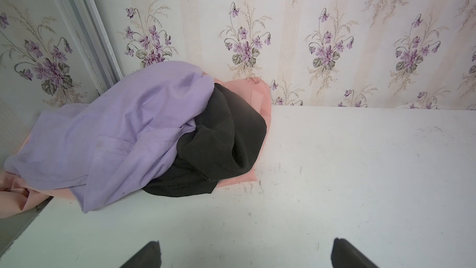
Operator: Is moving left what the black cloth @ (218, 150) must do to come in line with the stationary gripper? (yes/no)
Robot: no
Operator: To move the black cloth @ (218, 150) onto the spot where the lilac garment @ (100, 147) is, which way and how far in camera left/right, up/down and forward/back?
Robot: left by 155 mm / up by 3 mm / forward by 30 mm
